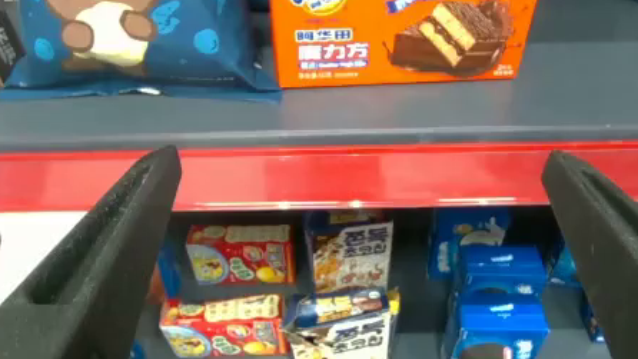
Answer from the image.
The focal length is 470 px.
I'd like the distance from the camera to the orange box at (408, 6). 0.31 meters
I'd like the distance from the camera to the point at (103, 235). 0.10 meters
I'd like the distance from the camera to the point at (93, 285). 0.08 meters
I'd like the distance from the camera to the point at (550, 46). 0.38 meters
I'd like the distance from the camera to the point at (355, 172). 0.30 meters
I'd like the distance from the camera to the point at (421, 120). 0.31 meters
